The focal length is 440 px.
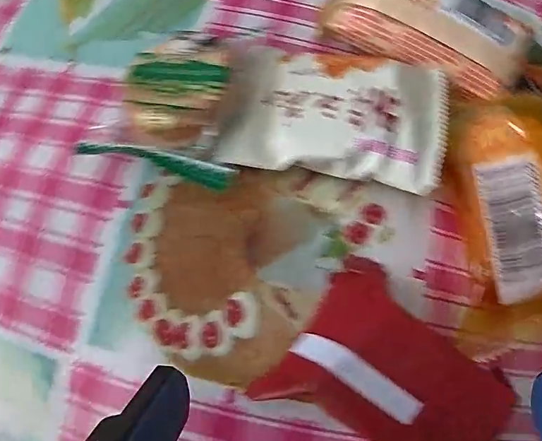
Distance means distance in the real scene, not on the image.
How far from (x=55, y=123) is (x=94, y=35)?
55 millimetres

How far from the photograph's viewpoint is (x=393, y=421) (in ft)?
0.380

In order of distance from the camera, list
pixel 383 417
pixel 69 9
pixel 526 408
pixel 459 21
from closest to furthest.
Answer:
pixel 383 417 < pixel 526 408 < pixel 459 21 < pixel 69 9

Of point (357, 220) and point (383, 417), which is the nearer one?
point (383, 417)

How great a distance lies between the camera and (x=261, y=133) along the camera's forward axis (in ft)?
0.566

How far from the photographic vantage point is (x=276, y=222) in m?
0.167

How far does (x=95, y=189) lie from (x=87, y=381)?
76 mm

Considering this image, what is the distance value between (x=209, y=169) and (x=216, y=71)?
4.1cm

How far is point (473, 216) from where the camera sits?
0.141 m

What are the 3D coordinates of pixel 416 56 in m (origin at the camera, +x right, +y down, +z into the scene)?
(0.061, -0.074, 0.175)

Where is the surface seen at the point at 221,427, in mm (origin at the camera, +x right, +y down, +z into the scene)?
(-19, 70, 137)

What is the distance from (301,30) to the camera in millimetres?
205

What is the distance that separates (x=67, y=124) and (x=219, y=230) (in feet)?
0.306

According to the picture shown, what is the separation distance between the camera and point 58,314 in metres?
0.152

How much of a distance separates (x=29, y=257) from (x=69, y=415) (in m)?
0.065

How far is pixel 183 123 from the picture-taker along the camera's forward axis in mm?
159

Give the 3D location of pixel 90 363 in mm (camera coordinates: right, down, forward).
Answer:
(-69, 50, 145)

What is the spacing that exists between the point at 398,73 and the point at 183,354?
0.134 meters

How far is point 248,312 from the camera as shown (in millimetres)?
154

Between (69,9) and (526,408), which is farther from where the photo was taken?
(69,9)

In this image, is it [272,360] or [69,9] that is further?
[69,9]

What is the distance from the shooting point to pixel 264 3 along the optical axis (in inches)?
8.27

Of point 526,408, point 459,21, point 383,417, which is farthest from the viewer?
point 459,21
